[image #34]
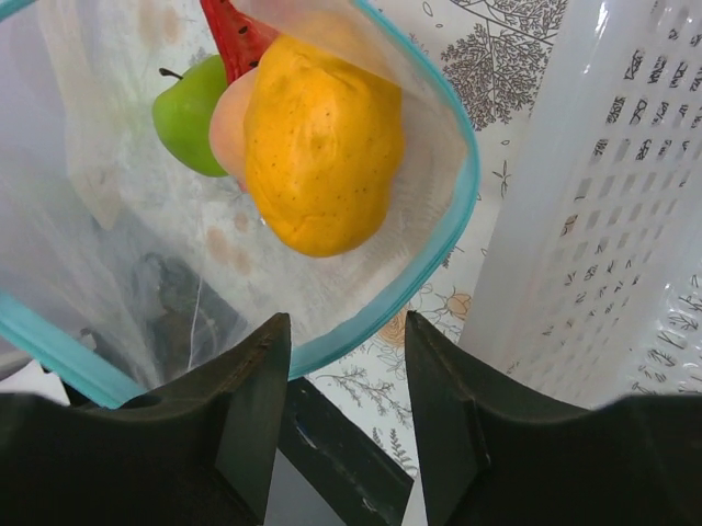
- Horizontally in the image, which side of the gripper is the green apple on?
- left
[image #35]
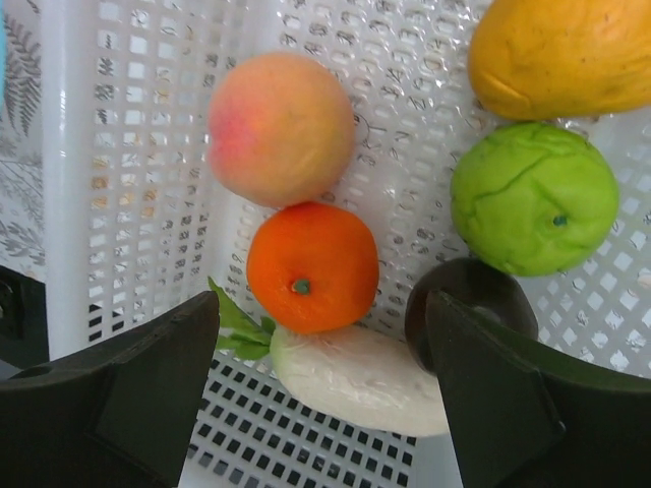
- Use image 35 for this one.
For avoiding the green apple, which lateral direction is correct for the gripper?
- left
